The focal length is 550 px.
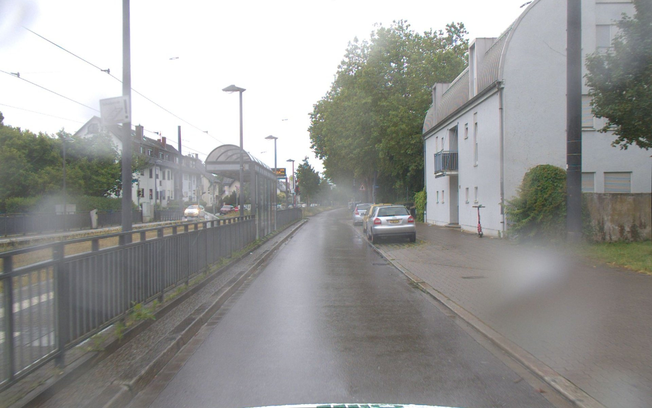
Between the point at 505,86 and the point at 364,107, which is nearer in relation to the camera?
the point at 505,86

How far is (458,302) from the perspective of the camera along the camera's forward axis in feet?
28.5

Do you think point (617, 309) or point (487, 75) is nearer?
point (617, 309)

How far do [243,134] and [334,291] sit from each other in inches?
300

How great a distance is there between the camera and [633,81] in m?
12.6

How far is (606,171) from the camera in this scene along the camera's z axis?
67.9 feet

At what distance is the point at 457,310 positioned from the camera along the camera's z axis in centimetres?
797

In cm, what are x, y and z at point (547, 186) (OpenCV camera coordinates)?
(652, -41, 1651)

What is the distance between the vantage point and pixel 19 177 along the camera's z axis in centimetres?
4164

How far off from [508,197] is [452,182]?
377 inches

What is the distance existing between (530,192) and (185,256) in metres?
12.1

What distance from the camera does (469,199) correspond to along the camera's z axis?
87.1ft

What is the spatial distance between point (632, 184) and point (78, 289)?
2103 cm

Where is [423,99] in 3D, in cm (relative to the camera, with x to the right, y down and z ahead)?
(664, -691, 3929)

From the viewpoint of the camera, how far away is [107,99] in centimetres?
650

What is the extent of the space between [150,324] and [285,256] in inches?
387

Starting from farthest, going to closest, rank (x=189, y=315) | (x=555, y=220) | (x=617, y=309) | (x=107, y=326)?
(x=555, y=220) → (x=617, y=309) → (x=189, y=315) → (x=107, y=326)

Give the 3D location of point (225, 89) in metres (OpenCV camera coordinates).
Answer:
(-3.08, -3.08, 16.01)

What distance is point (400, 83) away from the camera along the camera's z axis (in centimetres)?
4468

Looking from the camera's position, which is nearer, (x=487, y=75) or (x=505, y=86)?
(x=505, y=86)

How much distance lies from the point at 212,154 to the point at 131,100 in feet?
37.5

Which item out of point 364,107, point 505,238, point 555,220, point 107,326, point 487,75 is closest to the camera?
point 107,326

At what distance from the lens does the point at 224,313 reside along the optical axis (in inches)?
305
